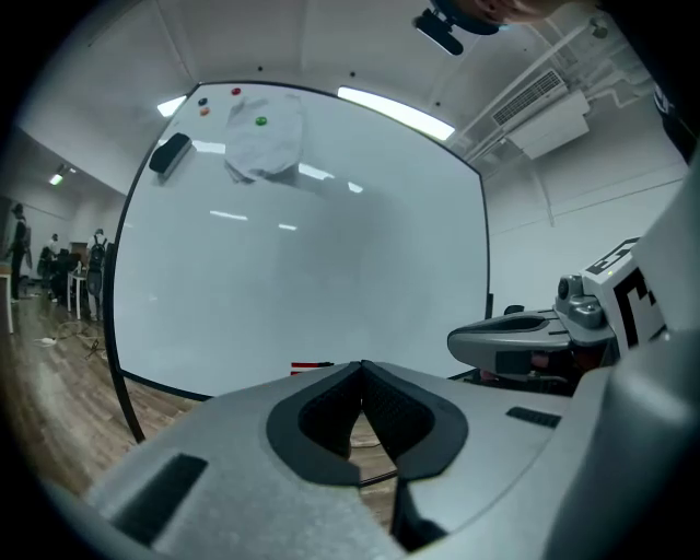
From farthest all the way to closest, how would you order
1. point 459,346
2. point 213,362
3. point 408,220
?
1. point 408,220
2. point 213,362
3. point 459,346

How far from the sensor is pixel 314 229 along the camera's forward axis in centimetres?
35.3

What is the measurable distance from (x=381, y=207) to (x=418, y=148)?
325mm

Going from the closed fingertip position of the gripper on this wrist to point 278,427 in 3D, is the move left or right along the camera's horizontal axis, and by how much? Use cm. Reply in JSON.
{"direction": "left", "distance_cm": 3.3}

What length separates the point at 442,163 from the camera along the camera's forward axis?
1.687 ft

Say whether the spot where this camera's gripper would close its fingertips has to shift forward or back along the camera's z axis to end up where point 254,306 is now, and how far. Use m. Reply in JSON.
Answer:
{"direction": "forward", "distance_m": 0.195}

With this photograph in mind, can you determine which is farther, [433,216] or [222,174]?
[433,216]

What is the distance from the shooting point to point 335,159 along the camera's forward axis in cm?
37.3

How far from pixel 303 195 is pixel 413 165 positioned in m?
0.38

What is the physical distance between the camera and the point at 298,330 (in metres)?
0.33

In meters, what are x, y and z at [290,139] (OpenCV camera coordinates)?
(-0.147, -0.323, 0.298)

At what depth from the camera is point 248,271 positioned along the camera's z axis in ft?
0.99

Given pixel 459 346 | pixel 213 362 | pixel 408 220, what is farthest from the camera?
pixel 408 220

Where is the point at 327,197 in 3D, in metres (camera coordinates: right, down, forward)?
(-0.063, -0.195, 0.364)

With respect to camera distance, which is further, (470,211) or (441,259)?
(470,211)

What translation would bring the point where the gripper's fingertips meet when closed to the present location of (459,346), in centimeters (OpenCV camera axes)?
(8.4, 0.5, 1.4)

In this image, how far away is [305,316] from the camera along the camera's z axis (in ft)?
1.11

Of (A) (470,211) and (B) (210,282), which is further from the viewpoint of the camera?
(A) (470,211)

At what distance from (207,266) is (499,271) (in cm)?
277.1

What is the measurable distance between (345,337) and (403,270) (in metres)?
0.23

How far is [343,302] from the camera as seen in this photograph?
0.37m

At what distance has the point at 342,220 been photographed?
37.6 cm

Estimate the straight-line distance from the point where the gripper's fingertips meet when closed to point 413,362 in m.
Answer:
0.41

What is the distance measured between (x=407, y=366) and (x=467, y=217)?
22.91 inches

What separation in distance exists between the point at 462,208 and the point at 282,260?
0.64m

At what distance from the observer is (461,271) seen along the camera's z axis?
1.692 ft

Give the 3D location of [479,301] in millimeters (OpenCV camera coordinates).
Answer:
(492, 85, 557)
